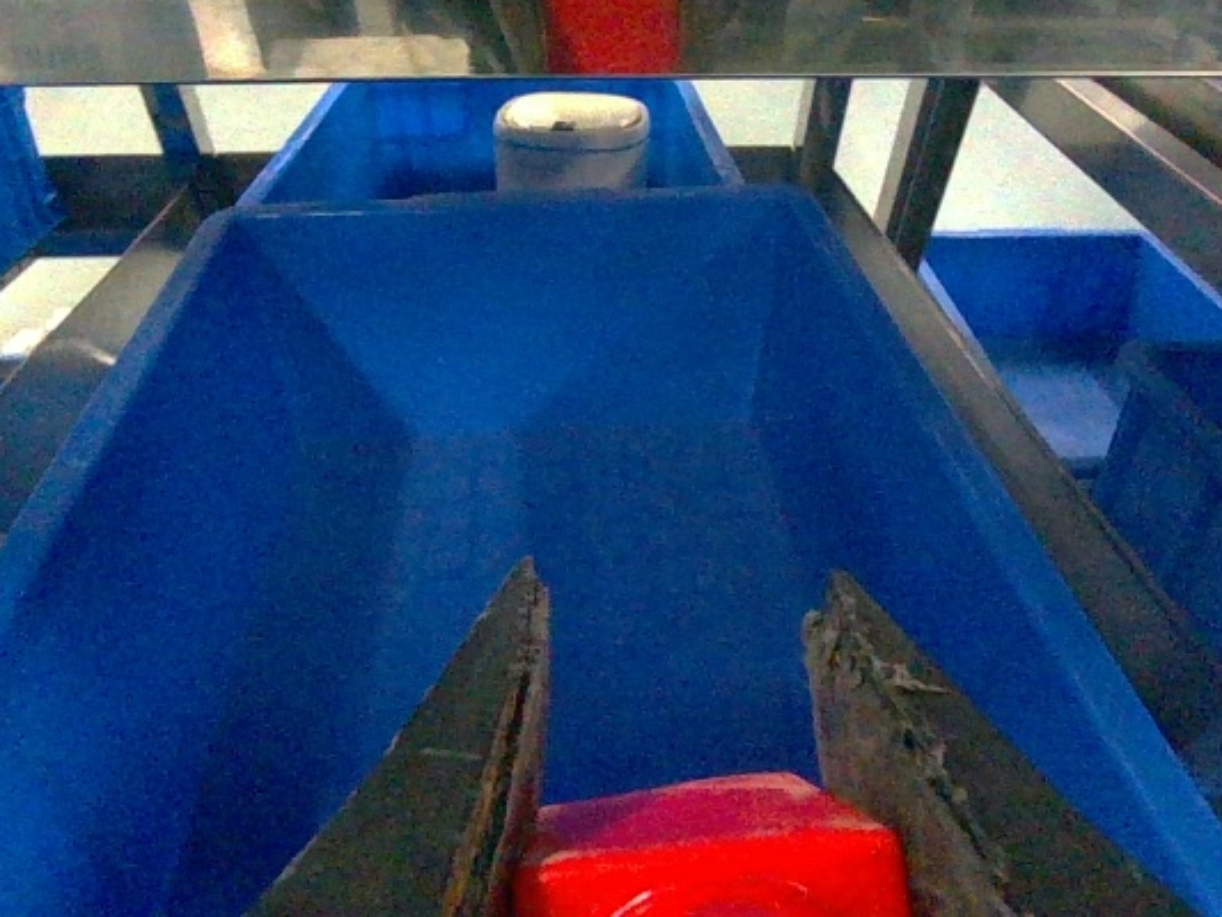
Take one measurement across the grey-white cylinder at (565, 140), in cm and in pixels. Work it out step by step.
Real size: about 13.3 cm
Opposite edges: (496, 142), (647, 139)
Size in the image = sqrt((647 - 496)^2 + (142 - 139)^2) = 151 px
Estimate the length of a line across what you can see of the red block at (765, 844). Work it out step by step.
Real size: about 3.1 cm
Opposite edges: (530, 844), (899, 844)
Size in the image = 899 - 530 = 369 px
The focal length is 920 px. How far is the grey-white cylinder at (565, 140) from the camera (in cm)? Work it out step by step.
Depth = focal length * real size / size in the image = 920 * 13.3 / 151 = 81.0 cm
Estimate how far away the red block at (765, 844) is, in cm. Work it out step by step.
Depth = focal length * real size / size in the image = 920 * 3.1 / 369 = 7.7 cm
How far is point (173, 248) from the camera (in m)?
0.875
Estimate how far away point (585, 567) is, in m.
0.538
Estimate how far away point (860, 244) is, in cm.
83.1
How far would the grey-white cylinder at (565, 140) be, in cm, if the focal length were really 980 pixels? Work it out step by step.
Depth = focal length * real size / size in the image = 980 * 13.3 / 151 = 86.3 cm
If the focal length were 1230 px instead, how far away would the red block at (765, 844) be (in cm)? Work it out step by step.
Depth = focal length * real size / size in the image = 1230 * 3.1 / 369 = 10.3 cm
